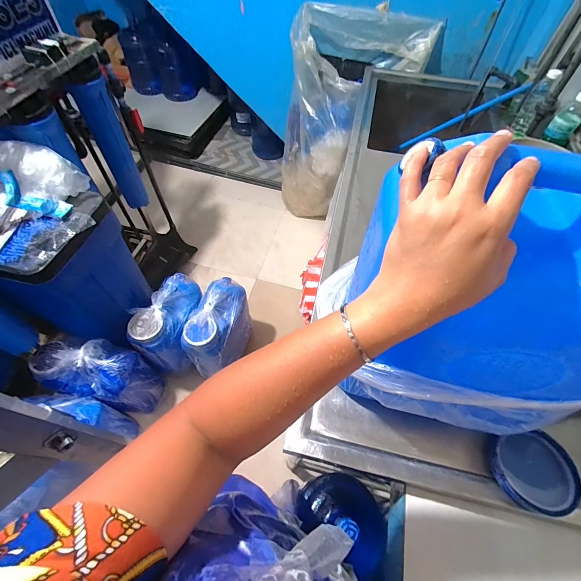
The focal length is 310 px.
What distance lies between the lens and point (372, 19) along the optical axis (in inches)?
51.62

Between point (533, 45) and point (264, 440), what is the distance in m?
1.543

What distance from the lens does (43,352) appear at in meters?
1.058

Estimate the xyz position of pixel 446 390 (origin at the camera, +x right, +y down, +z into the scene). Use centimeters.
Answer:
(19.2, 12.3, 37.5)

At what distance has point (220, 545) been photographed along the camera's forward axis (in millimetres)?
255

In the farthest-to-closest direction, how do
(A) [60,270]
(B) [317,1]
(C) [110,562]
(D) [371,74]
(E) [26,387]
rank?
(B) [317,1], (D) [371,74], (E) [26,387], (A) [60,270], (C) [110,562]

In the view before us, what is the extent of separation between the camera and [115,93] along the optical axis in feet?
3.692

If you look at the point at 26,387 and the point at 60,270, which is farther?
the point at 26,387

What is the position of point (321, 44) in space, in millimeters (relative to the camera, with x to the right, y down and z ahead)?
(142, -1137, 1409)

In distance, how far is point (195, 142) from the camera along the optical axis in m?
2.323

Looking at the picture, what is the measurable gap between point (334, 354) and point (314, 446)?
319 mm

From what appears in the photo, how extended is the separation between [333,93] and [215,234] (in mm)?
964

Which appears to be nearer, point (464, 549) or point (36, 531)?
point (36, 531)

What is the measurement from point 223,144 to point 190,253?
1.219 m

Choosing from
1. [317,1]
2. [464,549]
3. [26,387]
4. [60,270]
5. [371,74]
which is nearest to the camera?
[464,549]

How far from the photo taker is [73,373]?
3.410 feet

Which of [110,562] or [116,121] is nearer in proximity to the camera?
[110,562]

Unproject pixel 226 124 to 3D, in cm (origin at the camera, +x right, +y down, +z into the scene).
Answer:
(-52.4, -135.5, 249.2)

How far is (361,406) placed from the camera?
54.5cm

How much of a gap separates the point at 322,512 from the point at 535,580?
530 mm

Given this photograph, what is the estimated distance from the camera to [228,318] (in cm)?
118.2

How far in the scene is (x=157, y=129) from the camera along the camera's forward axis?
215.8 cm

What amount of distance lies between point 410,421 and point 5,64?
4.489 feet
